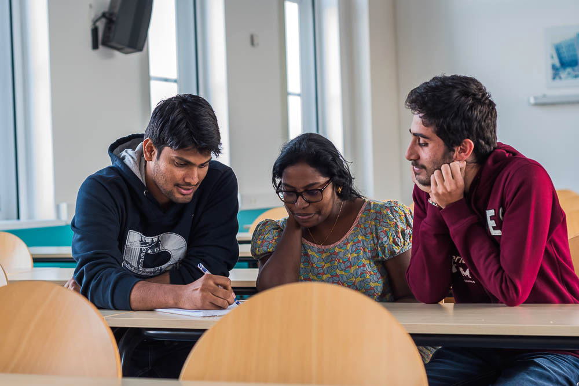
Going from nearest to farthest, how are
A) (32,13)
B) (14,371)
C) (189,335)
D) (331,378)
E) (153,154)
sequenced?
(331,378) → (14,371) → (189,335) → (153,154) → (32,13)

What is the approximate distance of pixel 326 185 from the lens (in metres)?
1.85

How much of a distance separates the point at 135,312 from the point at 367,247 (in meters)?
0.72

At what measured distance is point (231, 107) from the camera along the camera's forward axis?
4.63 meters

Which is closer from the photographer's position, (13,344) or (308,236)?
(13,344)

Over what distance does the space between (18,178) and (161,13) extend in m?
1.68

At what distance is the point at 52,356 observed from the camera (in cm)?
103

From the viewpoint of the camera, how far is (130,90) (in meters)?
3.82

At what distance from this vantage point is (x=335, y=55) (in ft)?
19.7

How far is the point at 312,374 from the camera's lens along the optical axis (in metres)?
0.88

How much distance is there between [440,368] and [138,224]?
3.24 ft

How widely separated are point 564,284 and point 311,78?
4764 millimetres

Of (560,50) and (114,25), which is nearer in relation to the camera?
(114,25)

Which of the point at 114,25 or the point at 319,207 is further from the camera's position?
the point at 114,25

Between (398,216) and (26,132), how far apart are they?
7.97ft

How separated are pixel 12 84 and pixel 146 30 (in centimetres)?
88

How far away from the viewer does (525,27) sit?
602cm

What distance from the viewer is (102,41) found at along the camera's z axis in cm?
356

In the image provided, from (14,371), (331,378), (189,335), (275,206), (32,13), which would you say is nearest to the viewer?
(331,378)

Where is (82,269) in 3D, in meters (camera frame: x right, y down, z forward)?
(-0.58, 0.22, 1.62)

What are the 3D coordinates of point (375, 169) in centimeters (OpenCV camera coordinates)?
(92, -25, 614)

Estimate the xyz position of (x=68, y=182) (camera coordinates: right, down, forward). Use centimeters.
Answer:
(-131, -7, 340)

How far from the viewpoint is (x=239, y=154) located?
15.6 ft
